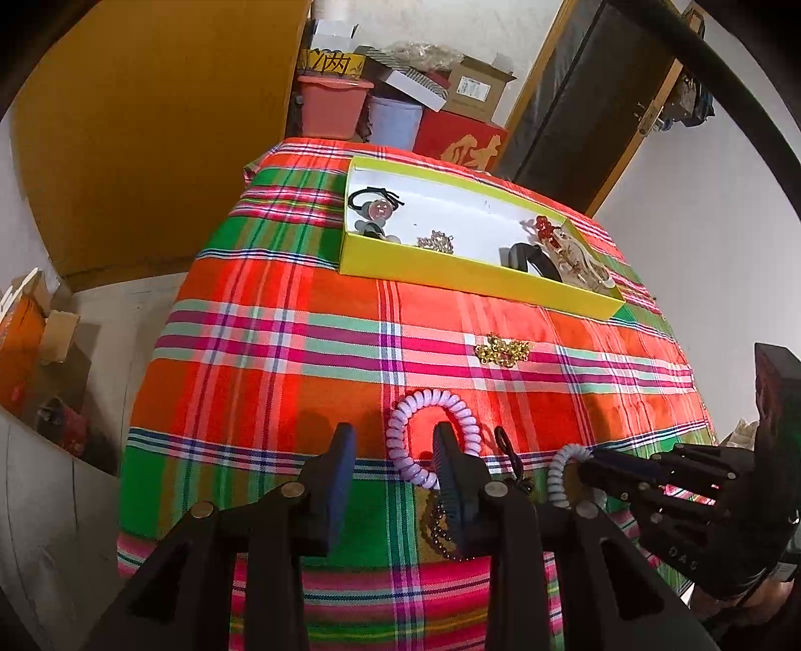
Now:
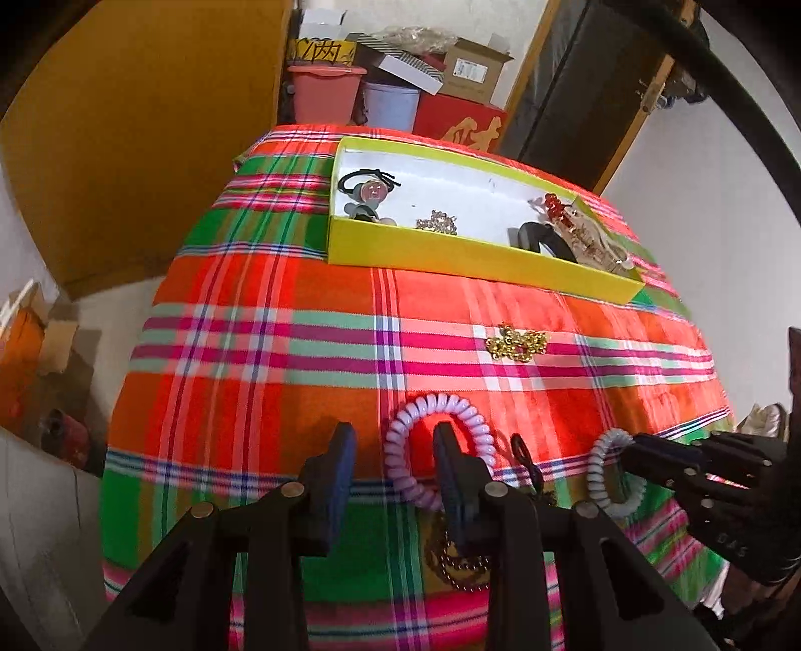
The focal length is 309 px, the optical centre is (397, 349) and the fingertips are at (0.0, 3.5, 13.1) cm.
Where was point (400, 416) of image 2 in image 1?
[400, 406]
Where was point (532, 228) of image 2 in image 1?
[522, 248]
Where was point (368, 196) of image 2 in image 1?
[375, 214]
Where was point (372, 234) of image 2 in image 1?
[379, 249]
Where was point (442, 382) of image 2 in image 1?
[437, 380]
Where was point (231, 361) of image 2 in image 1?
[253, 354]
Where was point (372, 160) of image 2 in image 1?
[379, 179]
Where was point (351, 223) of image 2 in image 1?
[361, 239]
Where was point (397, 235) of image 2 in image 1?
[402, 252]
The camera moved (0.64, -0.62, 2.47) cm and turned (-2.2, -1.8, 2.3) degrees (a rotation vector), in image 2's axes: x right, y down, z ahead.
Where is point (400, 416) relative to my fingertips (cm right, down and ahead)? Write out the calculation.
Same point in image 1: (400, 406)
Lens distortion: small
Corrected for the turn = (400, 406) rotated by (2.2, 1.8, -2.3) degrees = (412, 394)
Disparity in y = 394 - 416 = -22 px
Pixels from centre = 394 - 349 = 45 px
Depth = (focal length × move down - pixels from centre × move ahead) / disparity = (309 × (-0.62) - 45 × 2.47) / (-22) = (-191.58 - 111.15) / (-22) = -302.73 / (-22) = 13.8 cm
Right of the camera = (x - centre x) × depth / focal length = (400 - 397) × 13.8 / 309 = 0.1 cm
Down from the camera = (y - centre y) × depth / focal length = (416 - 349) × 13.8 / 309 = 3.0 cm
Offset = (right, down, depth) - fingertips = (0.1, 3.0, 13.8) - (0.0, 3.5, 13.1) = (0.1, -0.5, 0.7) cm
If I closed now, would that point be between the fingertips? maybe
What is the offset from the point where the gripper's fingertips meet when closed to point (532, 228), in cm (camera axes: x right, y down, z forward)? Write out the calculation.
Same point in image 1: (522, 248)
Lens distortion: too large to triangulate
Estimated depth ≈ 22.8 cm
Right of the camera ≈ 11.4 cm
Down from the camera ≈ -10.2 cm
Offset = (right, down, depth) - fingertips = (11.4, -10.2, 22.8) - (0.0, 3.5, 13.1) = (11.4, -13.7, 9.7) cm
If I closed now, would that point be between the fingertips? no
